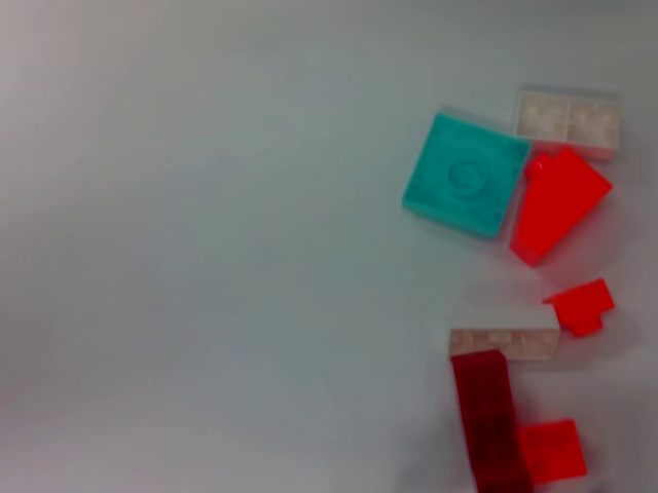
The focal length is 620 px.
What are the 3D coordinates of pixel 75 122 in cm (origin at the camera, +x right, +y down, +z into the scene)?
(-9.4, -4.6, 22.8)

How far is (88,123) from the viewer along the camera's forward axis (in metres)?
0.23

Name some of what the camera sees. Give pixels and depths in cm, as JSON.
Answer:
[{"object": "blocks", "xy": [514, 309], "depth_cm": 19.2}]

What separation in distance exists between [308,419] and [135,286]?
74mm

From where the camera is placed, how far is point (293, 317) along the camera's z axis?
0.20 meters

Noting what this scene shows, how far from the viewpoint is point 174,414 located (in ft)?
0.66

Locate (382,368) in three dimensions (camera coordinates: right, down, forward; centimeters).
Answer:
(1.5, 3.8, 19.8)

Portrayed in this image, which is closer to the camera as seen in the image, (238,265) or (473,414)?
(473,414)

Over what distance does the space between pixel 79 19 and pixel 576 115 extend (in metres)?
0.18

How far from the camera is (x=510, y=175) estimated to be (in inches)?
7.79

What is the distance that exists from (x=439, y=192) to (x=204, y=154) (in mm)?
84

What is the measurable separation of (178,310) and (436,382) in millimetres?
88

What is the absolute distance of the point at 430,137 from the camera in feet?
0.67

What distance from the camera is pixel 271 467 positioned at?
7.69 inches

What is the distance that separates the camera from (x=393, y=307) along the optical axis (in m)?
0.20

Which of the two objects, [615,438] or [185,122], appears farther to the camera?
[185,122]

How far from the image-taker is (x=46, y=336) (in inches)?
8.35
